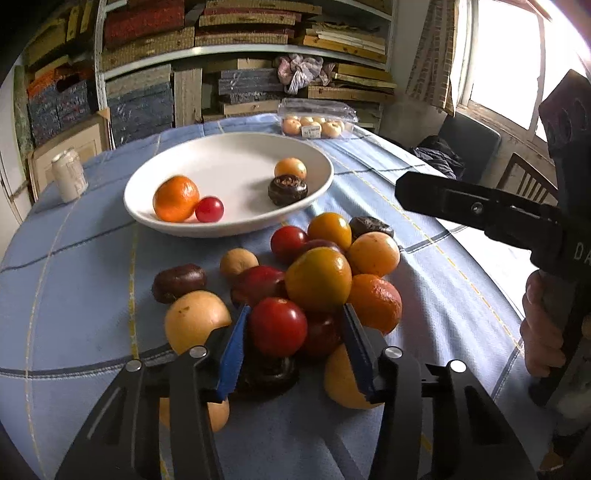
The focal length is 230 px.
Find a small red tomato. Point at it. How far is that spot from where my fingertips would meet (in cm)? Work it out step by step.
Where the fingertips would meet: pixel (296, 310), depth ≈ 13.1 cm
Small red tomato: pixel (277, 324), depth ≈ 10.3 cm
Forward = object depth - fingertip depth = 10.3 - 13.1 = -2.8 cm
Right of the fingertips ≈ -0.9 cm
Down from the fingertips ≈ -0.1 cm
Straight-line distance = √(forward² + right² + down²) = √((-2.8)² + (-0.9)² + (-0.1)²) = 2.9 cm
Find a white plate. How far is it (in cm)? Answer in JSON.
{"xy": [231, 167], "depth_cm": 30.0}
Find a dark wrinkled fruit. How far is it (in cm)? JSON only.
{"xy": [171, 284], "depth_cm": 12.7}
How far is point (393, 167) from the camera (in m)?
0.369
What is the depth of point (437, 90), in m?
0.889
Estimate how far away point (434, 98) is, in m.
0.934
